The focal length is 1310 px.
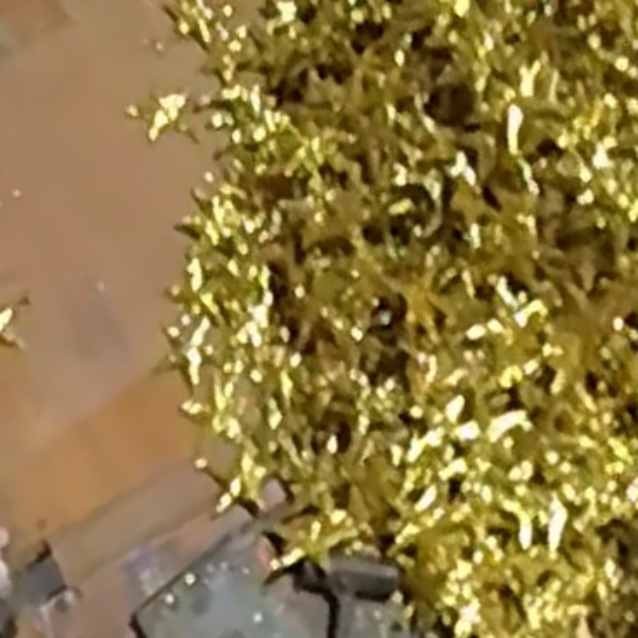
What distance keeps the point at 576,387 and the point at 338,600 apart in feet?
0.444

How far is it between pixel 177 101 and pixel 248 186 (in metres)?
0.067

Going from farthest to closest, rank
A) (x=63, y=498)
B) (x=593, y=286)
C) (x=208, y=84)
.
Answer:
1. (x=208, y=84)
2. (x=63, y=498)
3. (x=593, y=286)

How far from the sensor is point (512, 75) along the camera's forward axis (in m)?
0.542

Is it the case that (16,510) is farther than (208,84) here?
No

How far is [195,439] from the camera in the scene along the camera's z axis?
613 mm

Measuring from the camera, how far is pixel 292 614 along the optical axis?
1.885ft

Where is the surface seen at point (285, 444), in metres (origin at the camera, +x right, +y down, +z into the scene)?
(-0.016, 0.056, 0.602)

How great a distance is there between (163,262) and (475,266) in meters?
0.163

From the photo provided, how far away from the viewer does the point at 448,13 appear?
1.856 ft

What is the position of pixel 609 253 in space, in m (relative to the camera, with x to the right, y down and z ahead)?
(0.118, -0.027, 0.541)

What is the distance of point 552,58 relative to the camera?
0.535 meters

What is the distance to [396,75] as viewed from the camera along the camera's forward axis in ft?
1.911

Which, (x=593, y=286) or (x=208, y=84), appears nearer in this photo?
(x=593, y=286)

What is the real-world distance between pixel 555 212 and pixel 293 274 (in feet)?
0.406

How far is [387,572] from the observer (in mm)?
570

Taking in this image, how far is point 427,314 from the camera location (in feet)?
1.860

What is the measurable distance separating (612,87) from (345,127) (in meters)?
0.128

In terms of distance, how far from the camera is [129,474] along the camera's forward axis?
0.610m

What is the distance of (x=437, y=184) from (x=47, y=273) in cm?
20.2

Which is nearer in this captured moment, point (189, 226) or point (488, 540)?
point (488, 540)

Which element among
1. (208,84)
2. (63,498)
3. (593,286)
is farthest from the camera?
(208,84)

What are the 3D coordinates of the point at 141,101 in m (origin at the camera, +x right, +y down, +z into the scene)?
(-0.091, -0.112, 0.665)
